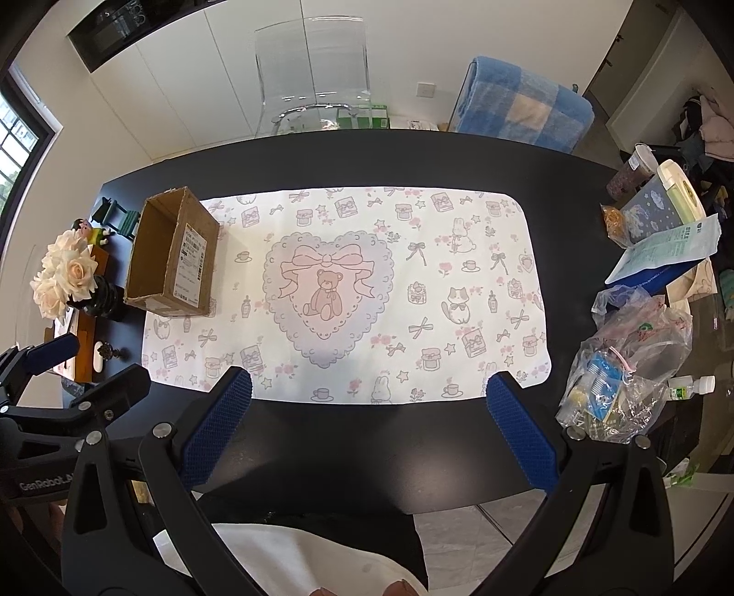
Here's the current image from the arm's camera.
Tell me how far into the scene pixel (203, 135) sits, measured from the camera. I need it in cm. The distance from the camera to pixel (203, 135) is 132.2 cm.
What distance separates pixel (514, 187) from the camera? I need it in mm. The camera is separated from pixel (514, 187) by 510 mm.
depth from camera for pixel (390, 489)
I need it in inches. Measured from the camera, pixel (390, 489) is 14.9 in away.
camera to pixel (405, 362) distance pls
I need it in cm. Pixel (405, 362) has a depth from the camera of 43.1 cm.
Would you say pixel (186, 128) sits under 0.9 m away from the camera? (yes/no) no
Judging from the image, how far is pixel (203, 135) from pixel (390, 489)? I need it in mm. Going straight from pixel (203, 135) to pixel (390, 489) covers 1946 mm.
